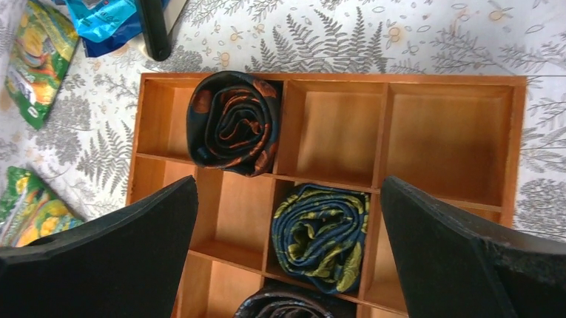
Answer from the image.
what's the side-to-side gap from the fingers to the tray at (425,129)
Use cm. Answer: 11.4 cm to the right or so.
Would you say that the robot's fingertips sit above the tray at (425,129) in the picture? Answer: No.
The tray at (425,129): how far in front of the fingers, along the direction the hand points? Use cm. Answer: Looks like 9.9 cm.
